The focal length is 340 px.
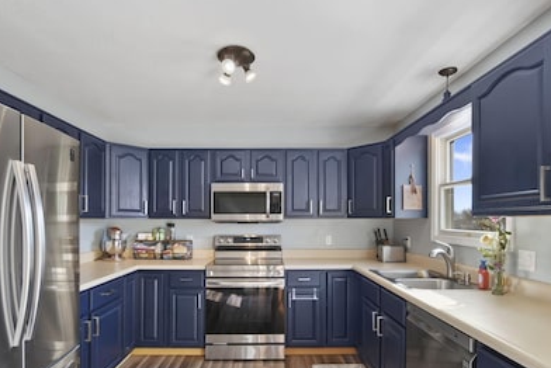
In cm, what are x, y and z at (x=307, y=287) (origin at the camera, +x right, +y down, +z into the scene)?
(31, 103, 323)

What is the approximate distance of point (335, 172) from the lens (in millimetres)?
3726

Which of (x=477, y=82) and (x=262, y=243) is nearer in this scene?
(x=477, y=82)

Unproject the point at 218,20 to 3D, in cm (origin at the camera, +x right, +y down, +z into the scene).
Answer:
(-30, -83, 188)

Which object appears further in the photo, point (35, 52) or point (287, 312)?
point (287, 312)

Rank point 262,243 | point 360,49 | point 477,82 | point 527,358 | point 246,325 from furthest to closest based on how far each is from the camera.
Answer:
point 262,243, point 246,325, point 360,49, point 477,82, point 527,358

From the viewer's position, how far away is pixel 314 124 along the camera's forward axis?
3.91 metres

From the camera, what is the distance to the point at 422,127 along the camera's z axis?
98.1 inches

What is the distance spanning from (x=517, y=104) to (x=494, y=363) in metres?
1.09

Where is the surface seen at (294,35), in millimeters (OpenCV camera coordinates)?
(104, -814, 2035)

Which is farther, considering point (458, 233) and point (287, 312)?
point (287, 312)

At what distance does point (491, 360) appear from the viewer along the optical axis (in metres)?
1.21

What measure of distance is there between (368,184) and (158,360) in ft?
8.85

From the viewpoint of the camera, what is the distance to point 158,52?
7.26ft

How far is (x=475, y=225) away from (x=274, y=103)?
1.92 m

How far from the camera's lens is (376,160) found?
11.5ft

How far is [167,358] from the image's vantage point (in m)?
3.08

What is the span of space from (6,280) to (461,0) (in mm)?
2282

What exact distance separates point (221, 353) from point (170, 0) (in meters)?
2.81

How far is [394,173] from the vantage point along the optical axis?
10.4ft

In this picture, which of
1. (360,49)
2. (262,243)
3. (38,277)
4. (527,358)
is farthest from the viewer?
(262,243)

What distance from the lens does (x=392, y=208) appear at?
316cm

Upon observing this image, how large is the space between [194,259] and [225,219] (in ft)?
2.01
